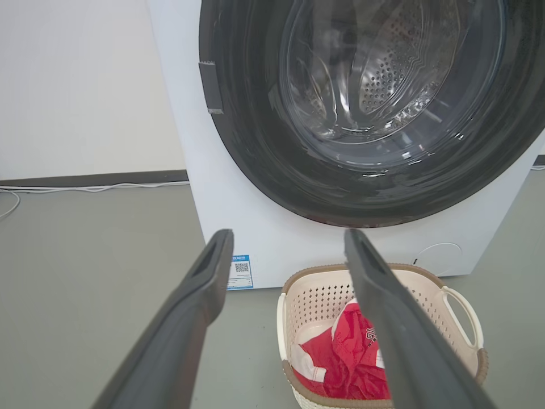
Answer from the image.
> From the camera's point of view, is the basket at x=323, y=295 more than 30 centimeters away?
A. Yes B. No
A
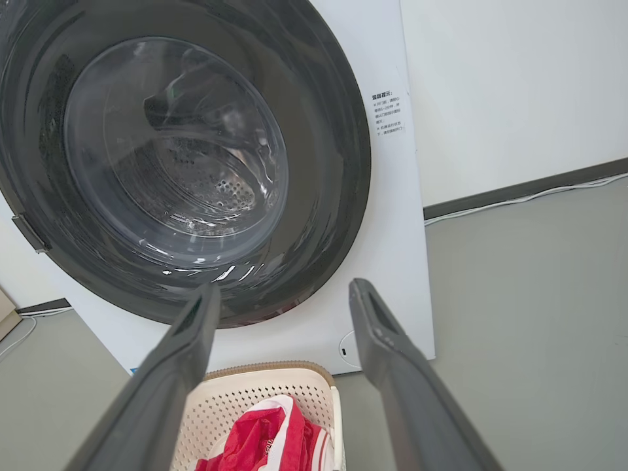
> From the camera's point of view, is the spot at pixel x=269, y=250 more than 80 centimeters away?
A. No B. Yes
A
